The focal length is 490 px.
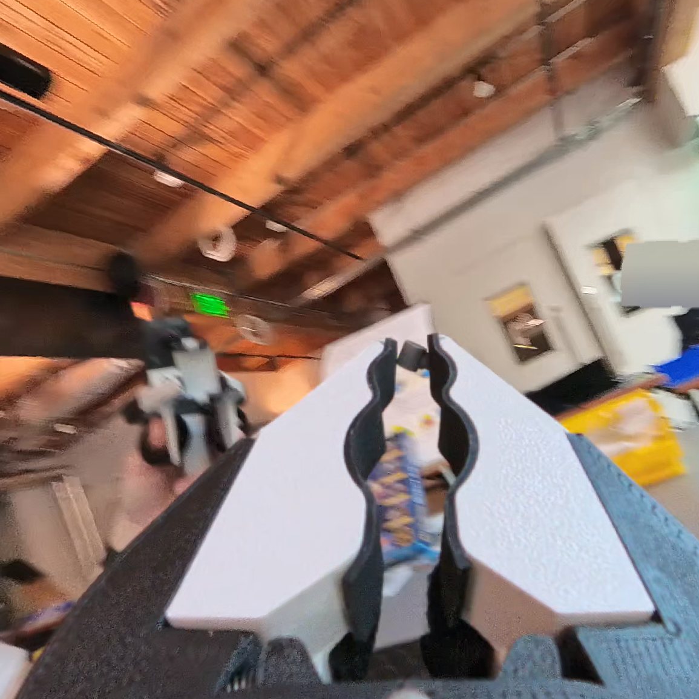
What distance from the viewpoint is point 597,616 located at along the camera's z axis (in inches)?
2.26

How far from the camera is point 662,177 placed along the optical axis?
4343 millimetres

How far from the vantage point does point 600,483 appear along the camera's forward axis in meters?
0.077

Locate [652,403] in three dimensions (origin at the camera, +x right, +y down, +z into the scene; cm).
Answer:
(45.7, 8.2, 66.7)

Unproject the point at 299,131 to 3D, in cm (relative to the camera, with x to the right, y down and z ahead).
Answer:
(-32.1, -162.5, 389.2)

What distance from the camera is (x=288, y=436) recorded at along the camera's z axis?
0.096 meters

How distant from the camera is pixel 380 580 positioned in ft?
0.268

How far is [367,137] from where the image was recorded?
4.359m

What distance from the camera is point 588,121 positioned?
4529 millimetres

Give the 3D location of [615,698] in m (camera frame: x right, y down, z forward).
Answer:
(0.029, 0.037, 0.046)

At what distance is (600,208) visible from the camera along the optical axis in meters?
4.549

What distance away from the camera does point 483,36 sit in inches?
130.35
